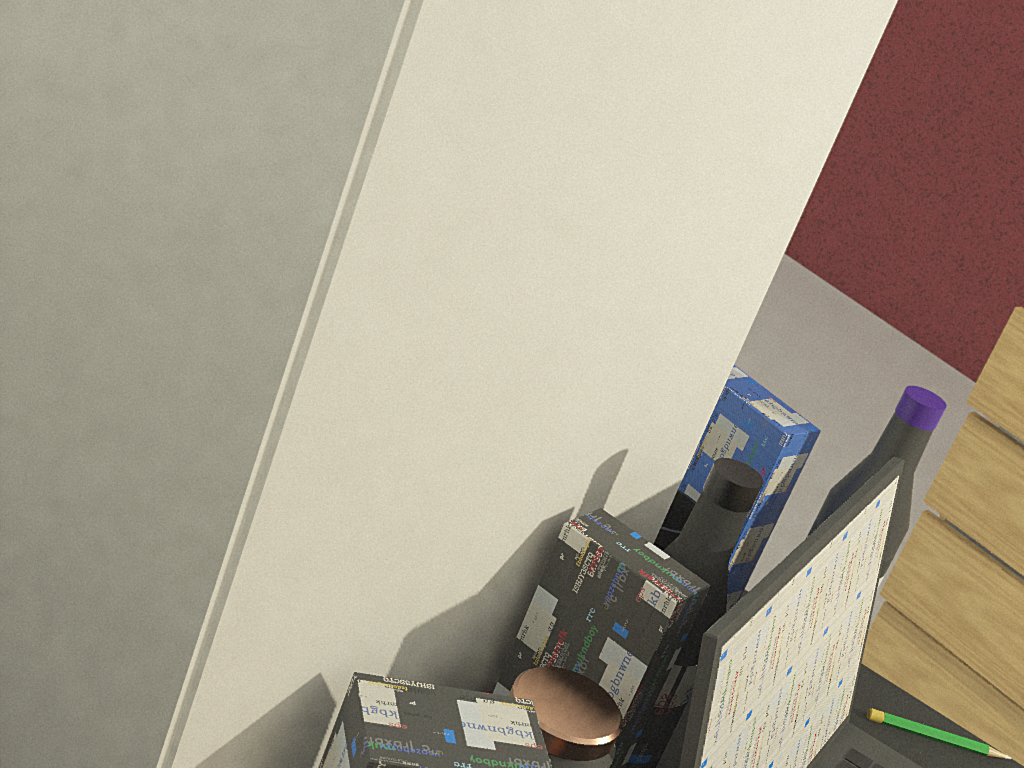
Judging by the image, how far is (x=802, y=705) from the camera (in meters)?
1.11

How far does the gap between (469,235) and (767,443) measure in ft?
1.74

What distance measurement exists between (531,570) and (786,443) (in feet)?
0.92

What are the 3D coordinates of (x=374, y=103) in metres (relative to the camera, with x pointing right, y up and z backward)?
(-0.050, 0.102, -0.653)

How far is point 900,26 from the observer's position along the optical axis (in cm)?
399.0

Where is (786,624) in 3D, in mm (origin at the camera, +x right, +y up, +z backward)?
(156, -137, -1022)

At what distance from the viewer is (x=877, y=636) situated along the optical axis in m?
2.31

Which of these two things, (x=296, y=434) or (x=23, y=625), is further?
(x=23, y=625)

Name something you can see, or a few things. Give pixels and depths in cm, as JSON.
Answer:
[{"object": "jar", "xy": [572, 716], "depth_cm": 92.4}]

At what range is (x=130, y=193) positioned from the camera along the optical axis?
72.8 centimetres

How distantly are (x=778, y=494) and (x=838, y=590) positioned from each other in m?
0.16

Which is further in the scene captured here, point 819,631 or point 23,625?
point 819,631

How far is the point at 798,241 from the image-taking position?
423.2 cm

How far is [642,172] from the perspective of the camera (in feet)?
2.82

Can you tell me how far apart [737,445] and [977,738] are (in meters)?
0.29

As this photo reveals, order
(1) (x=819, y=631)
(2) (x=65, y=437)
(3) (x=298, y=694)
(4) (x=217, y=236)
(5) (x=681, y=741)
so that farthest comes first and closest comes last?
1. (5) (x=681, y=741)
2. (1) (x=819, y=631)
3. (3) (x=298, y=694)
4. (2) (x=65, y=437)
5. (4) (x=217, y=236)

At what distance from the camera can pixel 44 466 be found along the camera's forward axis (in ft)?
2.59

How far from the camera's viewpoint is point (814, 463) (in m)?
3.30
